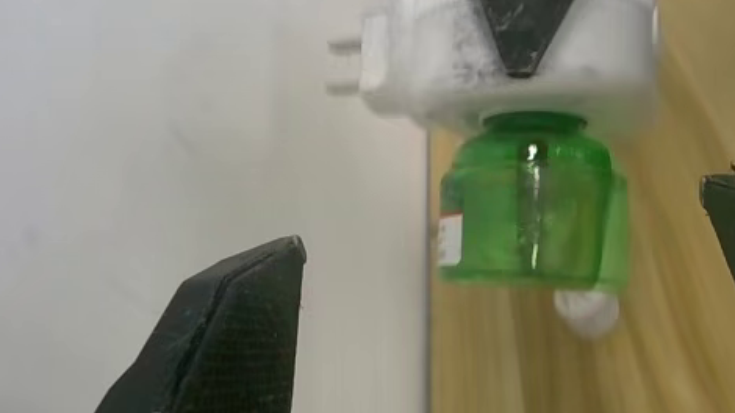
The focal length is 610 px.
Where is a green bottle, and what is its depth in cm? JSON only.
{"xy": [534, 208], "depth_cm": 10.9}
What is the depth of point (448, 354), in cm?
33.1
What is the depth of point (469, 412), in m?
0.304
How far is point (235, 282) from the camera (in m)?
0.081
